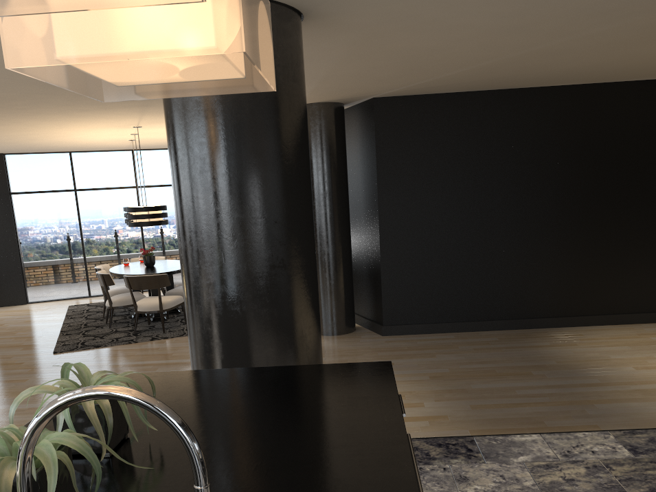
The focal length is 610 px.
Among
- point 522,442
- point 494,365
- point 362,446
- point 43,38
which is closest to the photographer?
point 43,38

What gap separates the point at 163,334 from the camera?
7895mm

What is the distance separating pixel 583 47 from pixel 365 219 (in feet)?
10.4

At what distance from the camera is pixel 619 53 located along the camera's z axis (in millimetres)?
5334

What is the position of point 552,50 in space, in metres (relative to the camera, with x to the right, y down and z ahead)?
(1.80, -1.55, 5.03)

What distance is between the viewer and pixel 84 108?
661cm

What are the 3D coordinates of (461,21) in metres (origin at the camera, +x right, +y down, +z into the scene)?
(0.85, -1.41, 4.00)

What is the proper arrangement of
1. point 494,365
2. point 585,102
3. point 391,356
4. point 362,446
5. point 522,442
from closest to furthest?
point 362,446, point 522,442, point 494,365, point 391,356, point 585,102

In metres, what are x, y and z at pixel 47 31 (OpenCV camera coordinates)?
(-0.62, -0.47, 1.41)

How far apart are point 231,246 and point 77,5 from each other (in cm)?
228

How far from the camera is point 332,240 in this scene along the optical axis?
23.8 feet

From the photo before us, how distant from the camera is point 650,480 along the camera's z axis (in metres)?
2.91

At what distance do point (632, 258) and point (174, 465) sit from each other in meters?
6.77

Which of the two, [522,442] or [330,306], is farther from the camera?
[330,306]

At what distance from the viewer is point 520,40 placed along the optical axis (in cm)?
463

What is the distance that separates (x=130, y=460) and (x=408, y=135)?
5909mm

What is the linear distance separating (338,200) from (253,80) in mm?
5344

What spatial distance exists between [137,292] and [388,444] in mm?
7967

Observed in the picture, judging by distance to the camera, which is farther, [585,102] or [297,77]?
[585,102]

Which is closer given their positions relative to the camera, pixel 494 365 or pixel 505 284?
pixel 494 365

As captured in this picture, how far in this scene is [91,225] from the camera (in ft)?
38.4

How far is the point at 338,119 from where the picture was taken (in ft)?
23.7

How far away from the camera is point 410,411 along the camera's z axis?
15.2 feet
